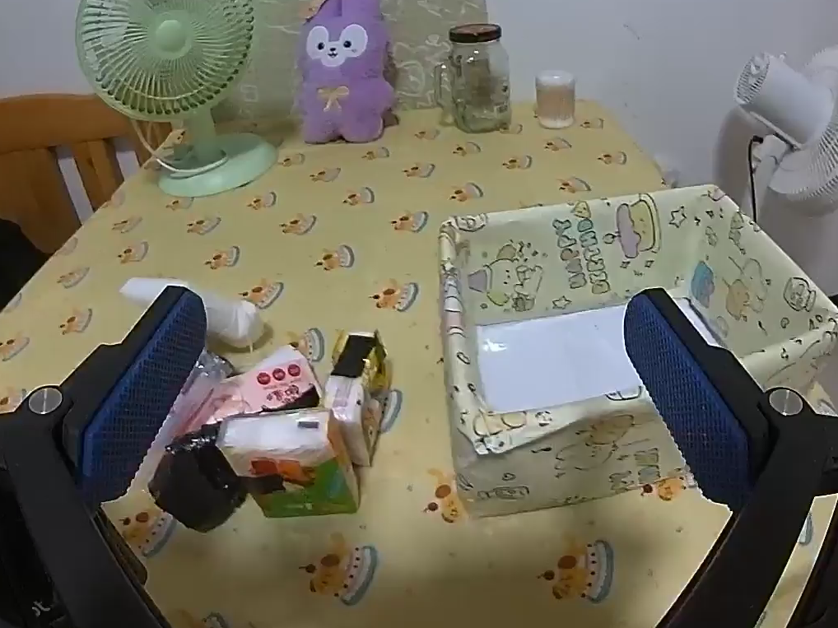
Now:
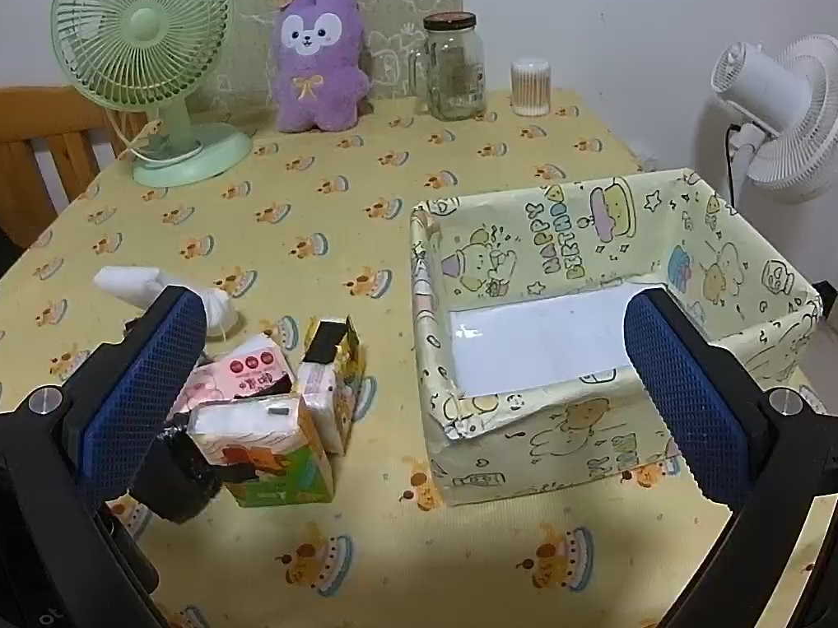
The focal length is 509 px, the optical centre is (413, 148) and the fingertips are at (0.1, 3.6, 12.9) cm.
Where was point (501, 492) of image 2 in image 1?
[525, 505]
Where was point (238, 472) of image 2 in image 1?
[265, 483]
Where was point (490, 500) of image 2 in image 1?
[513, 513]
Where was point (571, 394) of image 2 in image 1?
[598, 411]
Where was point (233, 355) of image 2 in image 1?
[260, 367]
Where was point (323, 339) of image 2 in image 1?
[352, 353]
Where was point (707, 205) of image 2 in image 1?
[731, 221]
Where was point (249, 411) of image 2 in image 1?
[279, 425]
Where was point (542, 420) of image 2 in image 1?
[568, 435]
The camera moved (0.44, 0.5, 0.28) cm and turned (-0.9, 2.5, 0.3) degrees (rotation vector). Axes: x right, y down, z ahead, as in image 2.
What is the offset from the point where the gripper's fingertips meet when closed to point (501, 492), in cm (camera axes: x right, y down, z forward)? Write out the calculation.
Same point in image 1: (525, 505)
Lens distortion: too large to triangulate
Estimated depth: about 20.7 cm
Right of the camera: about 4.4 cm
Down from the camera: about 17.0 cm
From the fingertips = (right, down, depth) - fingertips = (4.4, 17.0, 20.7) - (0.1, 3.6, 12.9) = (4.3, 13.4, 7.8) cm
Would the fingertips close on that exact spot? no
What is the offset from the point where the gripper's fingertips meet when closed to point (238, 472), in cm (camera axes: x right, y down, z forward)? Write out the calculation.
Same point in image 1: (265, 483)
Lens distortion: too large to triangulate
Estimated depth: about 20.2 cm
Right of the camera: about -8.6 cm
Down from the camera: about 15.9 cm
From the fingertips = (right, down, depth) - fingertips = (-8.6, 15.9, 20.2) - (0.1, 3.6, 12.9) = (-8.7, 12.3, 7.3) cm
Would the fingertips close on that exact spot? no
